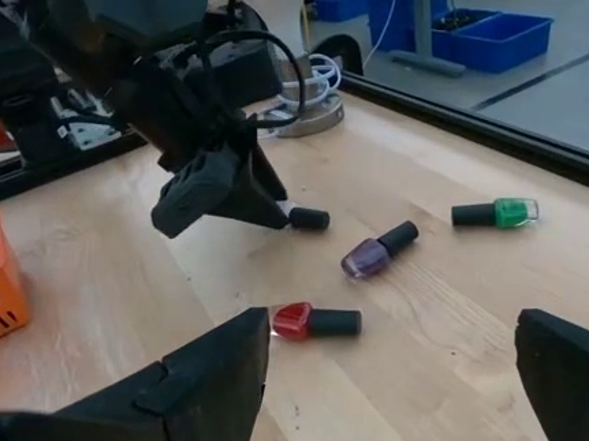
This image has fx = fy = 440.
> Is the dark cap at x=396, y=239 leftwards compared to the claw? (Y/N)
N
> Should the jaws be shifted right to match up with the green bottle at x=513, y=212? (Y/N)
Y
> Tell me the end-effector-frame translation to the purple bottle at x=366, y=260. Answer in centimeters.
Move 0.3 centimeters right, 6.1 centimeters down and 18.9 centimeters forward.
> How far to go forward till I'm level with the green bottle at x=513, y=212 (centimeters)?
21.5 centimeters more.
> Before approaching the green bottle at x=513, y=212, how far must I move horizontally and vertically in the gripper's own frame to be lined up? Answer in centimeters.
The sideways and vertical offset from the gripper's axis to the green bottle at x=513, y=212 is 11.0 centimeters right and 3.4 centimeters down.
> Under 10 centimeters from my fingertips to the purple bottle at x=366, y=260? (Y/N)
N
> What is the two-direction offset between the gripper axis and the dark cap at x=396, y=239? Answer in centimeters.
Aligning the claw with the dark cap at x=396, y=239 in the gripper frame takes 2.5 centimeters right and 5.2 centimeters down.
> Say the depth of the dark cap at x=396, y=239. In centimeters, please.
About 32.0 centimeters from the camera.
